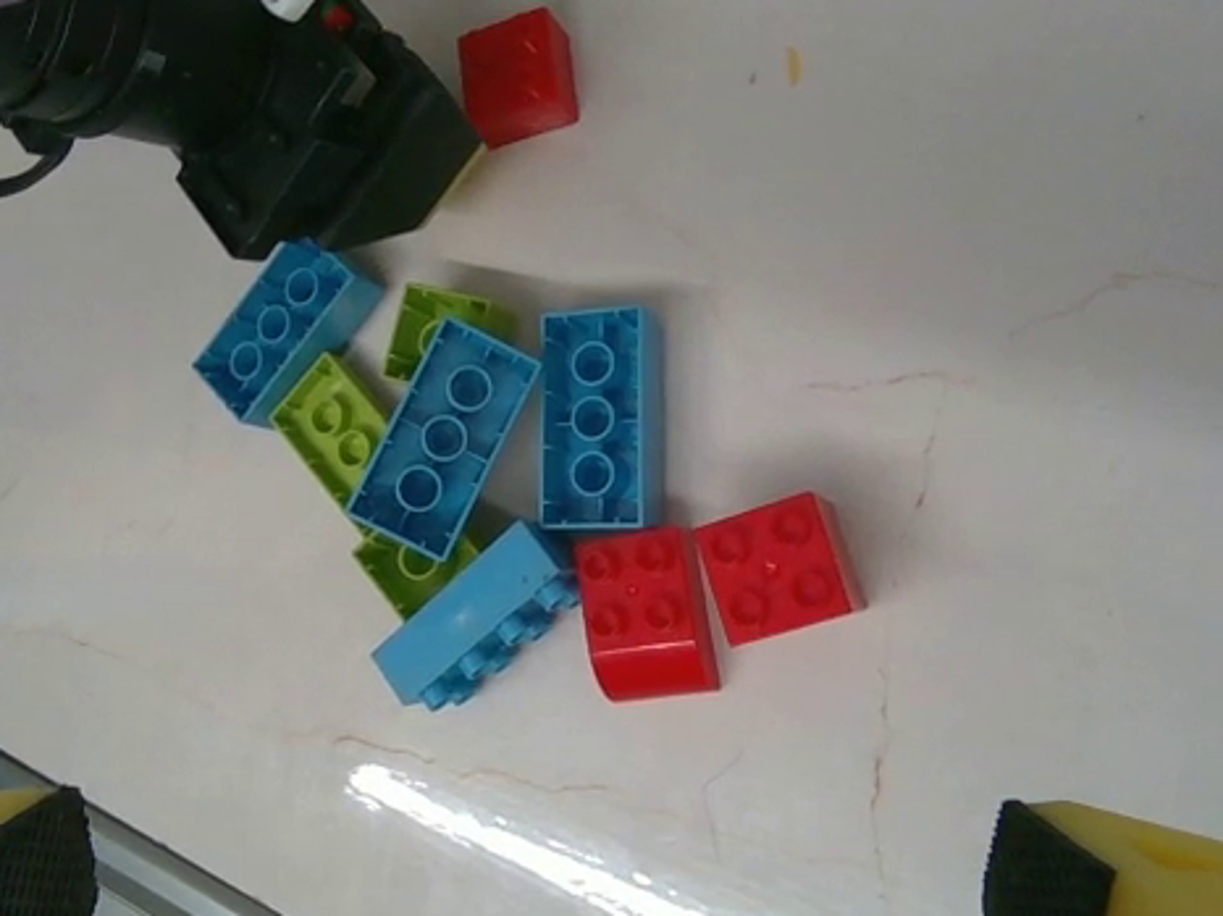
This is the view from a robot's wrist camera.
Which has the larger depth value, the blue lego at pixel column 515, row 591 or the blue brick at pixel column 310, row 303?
My answer is the blue brick.
